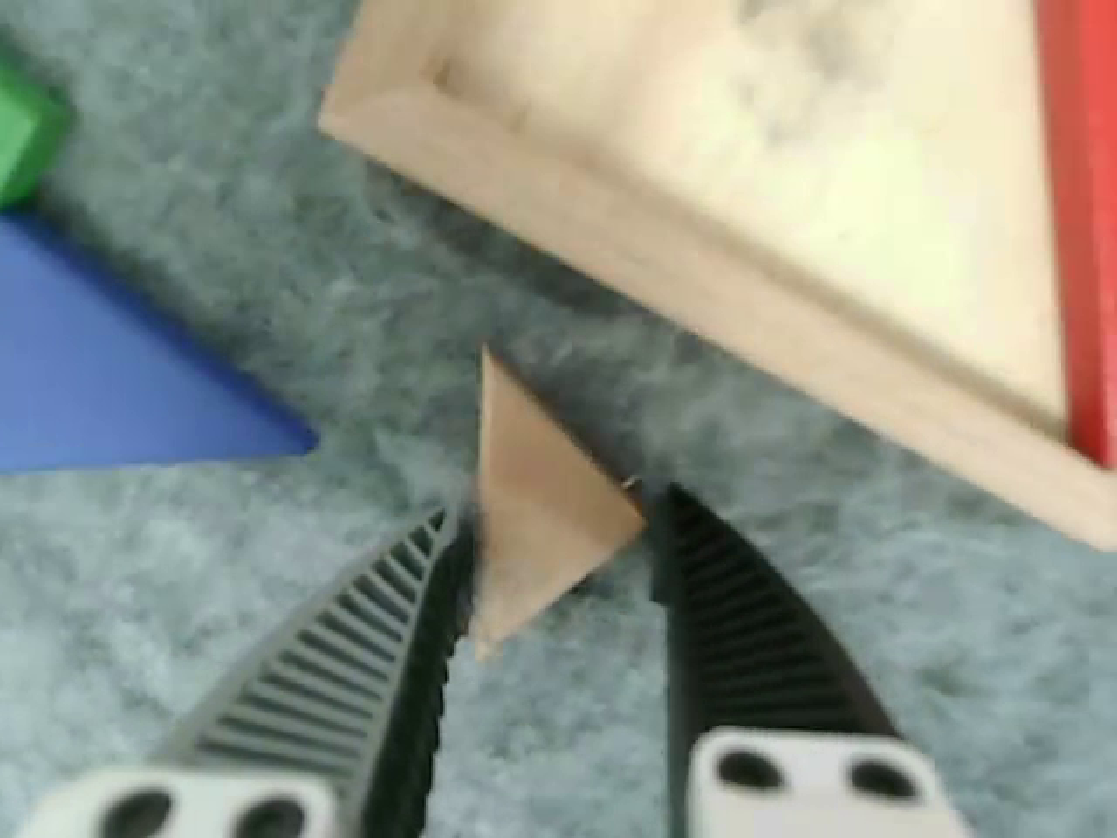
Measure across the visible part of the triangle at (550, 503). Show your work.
Actual size ≈ 2.3 cm
Edges: (478, 501), (639, 507)
Size in the image = √((639 − 478)² + (507 − 501)²) = 161 px
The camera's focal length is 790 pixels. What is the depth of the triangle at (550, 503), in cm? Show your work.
Distance = focal length × actual size ÷ size in the image = 790 × 2.3 ÷ 161 = 11.3 cm
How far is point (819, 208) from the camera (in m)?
0.10
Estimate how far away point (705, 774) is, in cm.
7.2
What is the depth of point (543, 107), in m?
0.10
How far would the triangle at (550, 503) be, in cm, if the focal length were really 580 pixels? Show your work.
Distance = focal length × actual size ÷ size in the image = 580 × 2.3 ÷ 161 = 8.3 cm
